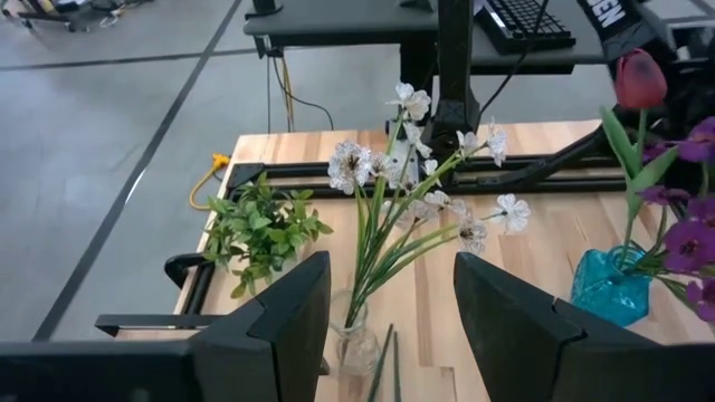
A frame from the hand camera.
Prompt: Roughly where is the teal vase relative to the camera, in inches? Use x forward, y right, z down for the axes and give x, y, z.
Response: [16.7, 11.7, 4.0]

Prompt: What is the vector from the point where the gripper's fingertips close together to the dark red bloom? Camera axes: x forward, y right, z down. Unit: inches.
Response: [9.0, 10.0, -5.4]

